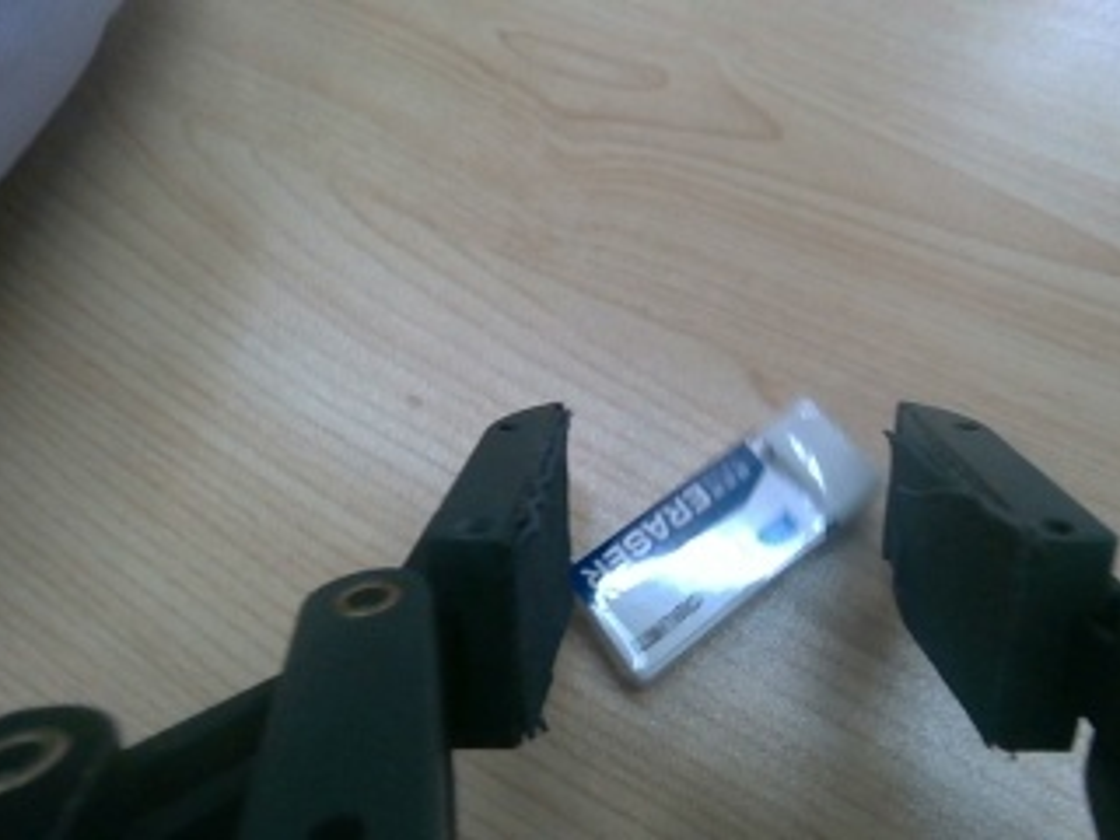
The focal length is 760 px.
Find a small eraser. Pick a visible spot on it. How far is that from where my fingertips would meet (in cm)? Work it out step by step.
Where the fingertips would meet: pixel (723, 478), depth ≈ 11.2 cm
Small eraser: pixel (719, 530), depth ≈ 10.1 cm
Forward = object depth - fingertip depth = 10.1 - 11.2 = -1.1 cm
Right of the fingertips ≈ -0.1 cm
Down from the fingertips ≈ 0.6 cm
Straight-line distance = sqrt(forward^2 + right^2 + down^2) = sqrt((-1.1)^2 + (-0.1)^2 + 0.6^2) = 1.3 cm
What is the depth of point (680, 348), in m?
0.125
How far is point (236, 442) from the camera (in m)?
0.117
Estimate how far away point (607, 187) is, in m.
0.138
